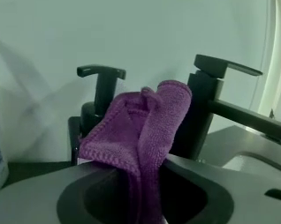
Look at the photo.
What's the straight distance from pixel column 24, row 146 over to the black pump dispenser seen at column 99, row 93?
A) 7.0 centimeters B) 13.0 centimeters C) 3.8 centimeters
B)
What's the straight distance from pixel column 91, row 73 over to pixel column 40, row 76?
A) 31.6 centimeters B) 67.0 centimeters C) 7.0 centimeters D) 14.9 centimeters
C)
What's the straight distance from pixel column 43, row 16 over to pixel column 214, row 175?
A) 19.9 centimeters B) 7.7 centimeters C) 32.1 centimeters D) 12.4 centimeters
A)
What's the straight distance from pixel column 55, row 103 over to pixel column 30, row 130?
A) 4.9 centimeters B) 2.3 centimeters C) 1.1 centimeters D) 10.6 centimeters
A)
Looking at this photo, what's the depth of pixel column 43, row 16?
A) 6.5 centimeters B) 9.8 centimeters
B)
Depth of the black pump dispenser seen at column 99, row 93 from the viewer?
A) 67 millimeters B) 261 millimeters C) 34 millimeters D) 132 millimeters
D)
